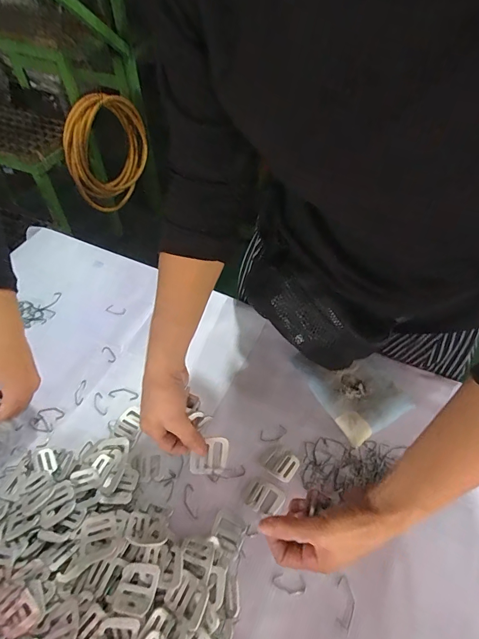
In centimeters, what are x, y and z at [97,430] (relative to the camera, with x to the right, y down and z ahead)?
(-20.2, 15.8, 52.9)

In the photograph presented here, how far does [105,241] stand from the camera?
5.243ft

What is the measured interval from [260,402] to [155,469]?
17.4cm

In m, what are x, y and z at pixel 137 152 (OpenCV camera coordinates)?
(-0.434, -0.712, 1.584)

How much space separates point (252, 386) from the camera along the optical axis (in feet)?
1.884

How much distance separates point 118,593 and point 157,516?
0.268 feet

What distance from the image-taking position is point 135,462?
1.639ft

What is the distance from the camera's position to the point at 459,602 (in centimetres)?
40.5

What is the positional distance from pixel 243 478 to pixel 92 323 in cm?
36.6

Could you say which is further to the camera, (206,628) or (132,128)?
(132,128)

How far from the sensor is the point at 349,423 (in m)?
0.510

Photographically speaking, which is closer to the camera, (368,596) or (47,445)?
(368,596)

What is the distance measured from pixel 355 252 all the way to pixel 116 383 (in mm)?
405

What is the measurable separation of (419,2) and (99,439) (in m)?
0.576

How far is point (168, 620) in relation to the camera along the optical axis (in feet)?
1.261

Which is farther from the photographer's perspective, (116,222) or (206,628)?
(116,222)

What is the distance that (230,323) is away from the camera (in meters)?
0.645

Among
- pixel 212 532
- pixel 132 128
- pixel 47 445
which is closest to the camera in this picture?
pixel 212 532

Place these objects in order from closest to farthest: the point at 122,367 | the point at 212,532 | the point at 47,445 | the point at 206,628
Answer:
the point at 206,628 → the point at 212,532 → the point at 47,445 → the point at 122,367

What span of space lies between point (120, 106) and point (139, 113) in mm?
112

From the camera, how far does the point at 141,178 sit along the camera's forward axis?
1.651 meters

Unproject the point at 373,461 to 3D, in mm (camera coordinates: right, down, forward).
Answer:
(181, 192, 503)

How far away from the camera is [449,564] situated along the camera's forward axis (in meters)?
0.424
